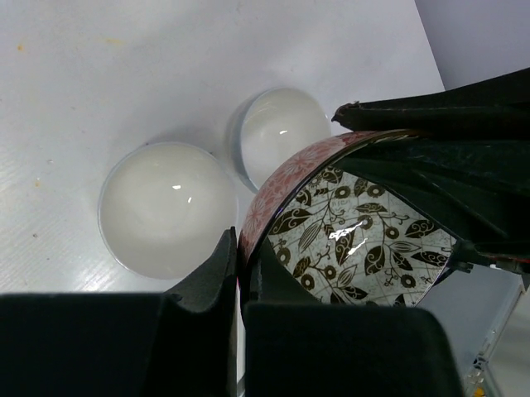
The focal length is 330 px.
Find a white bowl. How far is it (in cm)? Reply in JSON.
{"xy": [168, 200], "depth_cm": 32.9}
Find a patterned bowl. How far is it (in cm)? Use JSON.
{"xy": [354, 244], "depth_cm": 17.6}
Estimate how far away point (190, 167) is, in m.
0.296
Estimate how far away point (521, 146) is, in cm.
9.8
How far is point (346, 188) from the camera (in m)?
0.168
